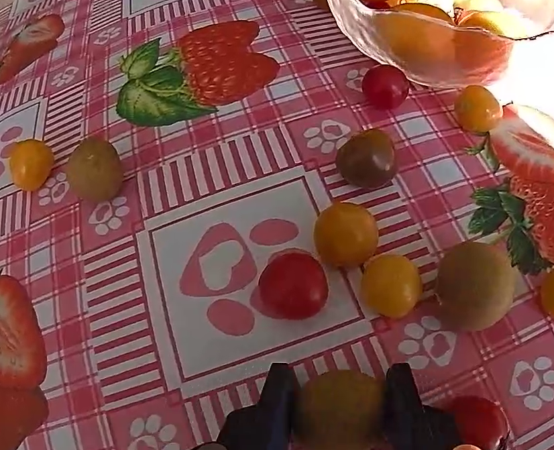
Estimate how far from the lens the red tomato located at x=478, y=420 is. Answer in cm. About 9.6 cm
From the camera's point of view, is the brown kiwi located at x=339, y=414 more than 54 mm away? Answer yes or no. Yes
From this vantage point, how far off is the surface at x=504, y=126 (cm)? About 16.6 cm
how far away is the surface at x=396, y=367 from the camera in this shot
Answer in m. About 0.107 m
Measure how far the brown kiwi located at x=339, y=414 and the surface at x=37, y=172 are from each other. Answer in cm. About 16.8 cm
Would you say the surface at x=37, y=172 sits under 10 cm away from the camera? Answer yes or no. No
